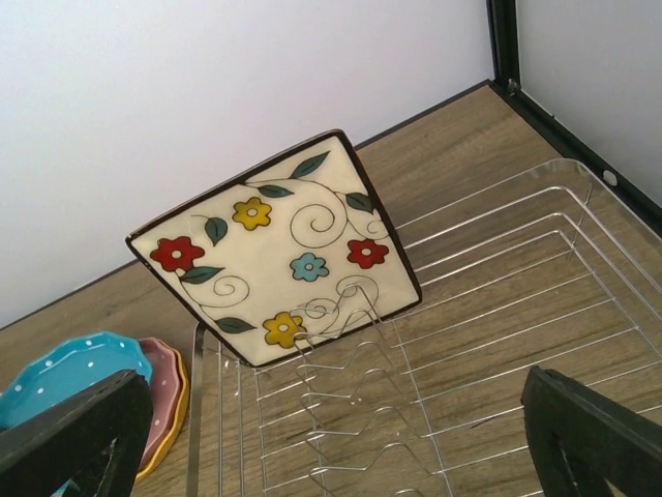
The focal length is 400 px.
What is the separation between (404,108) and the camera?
2.217ft

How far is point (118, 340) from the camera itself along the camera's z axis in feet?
1.753

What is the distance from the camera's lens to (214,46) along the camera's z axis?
0.550m

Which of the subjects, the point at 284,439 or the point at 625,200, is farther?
the point at 625,200

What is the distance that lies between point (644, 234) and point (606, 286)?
0.068m

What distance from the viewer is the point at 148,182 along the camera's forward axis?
0.672m

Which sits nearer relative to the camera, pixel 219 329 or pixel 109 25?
pixel 219 329

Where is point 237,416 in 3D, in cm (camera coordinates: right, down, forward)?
(-10.7, 19.7, 47.0)

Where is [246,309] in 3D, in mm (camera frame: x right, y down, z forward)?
(-84, 62, 412)

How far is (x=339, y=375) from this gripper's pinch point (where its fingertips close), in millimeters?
367

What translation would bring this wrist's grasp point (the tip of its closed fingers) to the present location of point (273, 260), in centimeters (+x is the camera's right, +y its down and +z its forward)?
(-5.4, -2.3, 28.6)

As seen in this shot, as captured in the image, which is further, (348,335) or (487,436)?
(348,335)

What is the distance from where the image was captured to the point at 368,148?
25.81 inches

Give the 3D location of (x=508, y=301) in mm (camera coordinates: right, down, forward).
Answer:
(185, 55, 415)

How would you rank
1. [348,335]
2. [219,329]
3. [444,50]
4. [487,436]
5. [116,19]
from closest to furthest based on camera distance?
1. [487,436]
2. [219,329]
3. [348,335]
4. [116,19]
5. [444,50]

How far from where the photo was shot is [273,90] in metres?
0.610

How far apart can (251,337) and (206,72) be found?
0.383 m

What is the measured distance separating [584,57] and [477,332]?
351 mm

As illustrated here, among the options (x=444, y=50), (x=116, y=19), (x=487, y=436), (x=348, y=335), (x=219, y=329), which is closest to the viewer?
(x=487, y=436)

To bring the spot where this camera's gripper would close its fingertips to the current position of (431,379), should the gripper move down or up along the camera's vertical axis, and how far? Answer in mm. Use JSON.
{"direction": "down", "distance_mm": 97}

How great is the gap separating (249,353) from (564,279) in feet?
1.111

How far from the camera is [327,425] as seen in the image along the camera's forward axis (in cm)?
42.0

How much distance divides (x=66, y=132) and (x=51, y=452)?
657 millimetres

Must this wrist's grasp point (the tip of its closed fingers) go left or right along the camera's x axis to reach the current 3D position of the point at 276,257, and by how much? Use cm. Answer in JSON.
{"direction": "left", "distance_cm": 5.1}

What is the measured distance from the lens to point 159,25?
0.519 metres

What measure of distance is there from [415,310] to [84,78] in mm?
532

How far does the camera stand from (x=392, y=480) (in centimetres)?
36.4
